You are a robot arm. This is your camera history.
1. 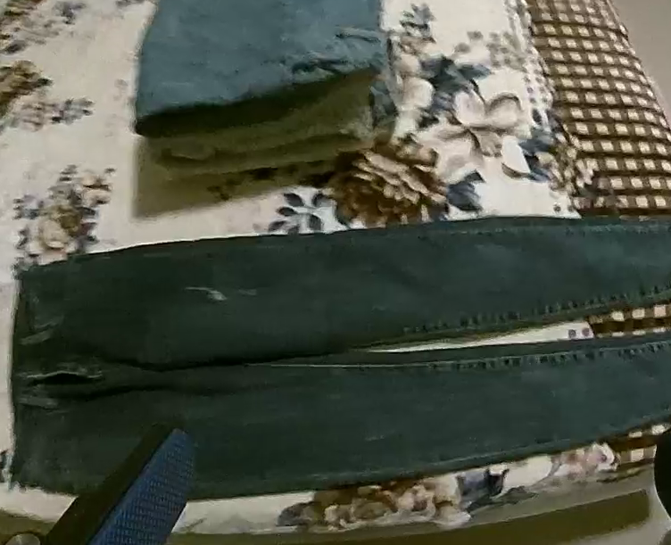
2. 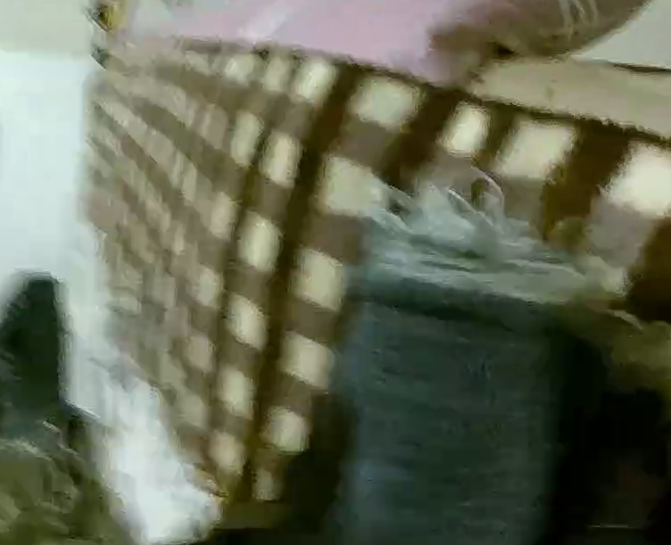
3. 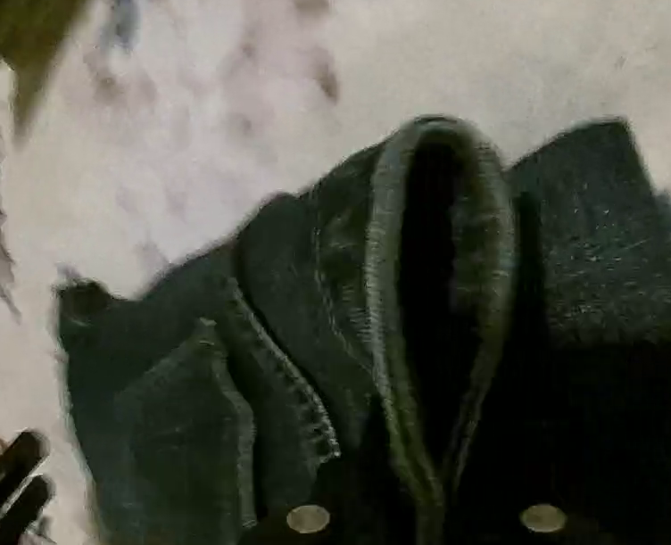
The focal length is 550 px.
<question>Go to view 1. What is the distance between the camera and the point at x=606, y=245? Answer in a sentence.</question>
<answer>It's about 0.602 m away.</answer>
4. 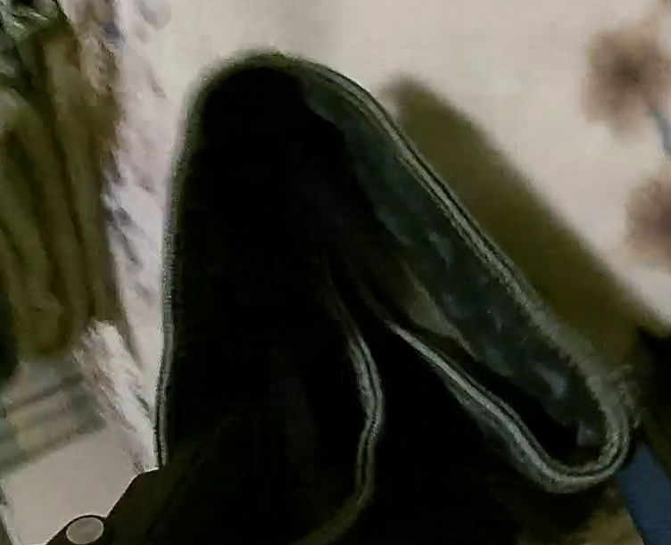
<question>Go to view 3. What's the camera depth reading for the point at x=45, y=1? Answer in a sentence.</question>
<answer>It's about 0.311 m away.</answer>
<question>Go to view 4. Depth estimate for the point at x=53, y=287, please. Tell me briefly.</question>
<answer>Depth: 0.482 m.</answer>
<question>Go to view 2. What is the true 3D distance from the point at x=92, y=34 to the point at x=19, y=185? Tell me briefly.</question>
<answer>approx 0.539 m</answer>
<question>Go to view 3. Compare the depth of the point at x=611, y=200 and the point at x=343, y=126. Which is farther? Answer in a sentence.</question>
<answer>The farther one is the point at x=343, y=126.</answer>
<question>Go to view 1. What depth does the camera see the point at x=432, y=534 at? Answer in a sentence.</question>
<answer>I'd estimate 0.921 m.</answer>
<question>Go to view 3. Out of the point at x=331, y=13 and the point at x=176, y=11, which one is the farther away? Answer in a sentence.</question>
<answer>It would be the point at x=176, y=11.</answer>
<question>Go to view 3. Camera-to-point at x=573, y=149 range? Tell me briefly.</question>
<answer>0.126 m from the camera.</answer>
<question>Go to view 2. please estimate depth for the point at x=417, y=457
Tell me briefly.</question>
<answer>Roughly 0.075 m.</answer>
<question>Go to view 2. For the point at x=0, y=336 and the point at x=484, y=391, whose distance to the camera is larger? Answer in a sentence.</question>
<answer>The point at x=0, y=336 is farther.</answer>
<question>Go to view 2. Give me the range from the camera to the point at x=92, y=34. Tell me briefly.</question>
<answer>1.570 m, roughly.</answer>
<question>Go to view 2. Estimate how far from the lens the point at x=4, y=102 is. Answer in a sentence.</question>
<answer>I'd estimate 1.467 m.</answer>
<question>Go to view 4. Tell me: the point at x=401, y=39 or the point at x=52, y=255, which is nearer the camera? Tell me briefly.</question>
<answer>The point at x=401, y=39, by the look of it.</answer>
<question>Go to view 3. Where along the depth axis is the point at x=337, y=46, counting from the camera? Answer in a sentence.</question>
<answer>I'd estimate 0.175 m.</answer>
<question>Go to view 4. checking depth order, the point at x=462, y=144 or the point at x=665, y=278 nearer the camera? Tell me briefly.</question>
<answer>The point at x=665, y=278, by the look of it.</answer>
